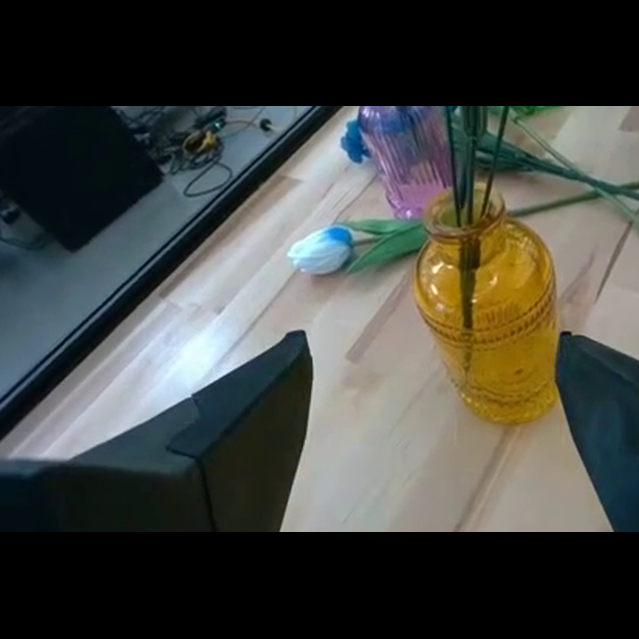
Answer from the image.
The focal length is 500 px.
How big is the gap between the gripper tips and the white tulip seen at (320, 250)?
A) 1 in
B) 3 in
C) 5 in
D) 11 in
D
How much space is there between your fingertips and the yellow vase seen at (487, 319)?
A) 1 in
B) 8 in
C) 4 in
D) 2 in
C
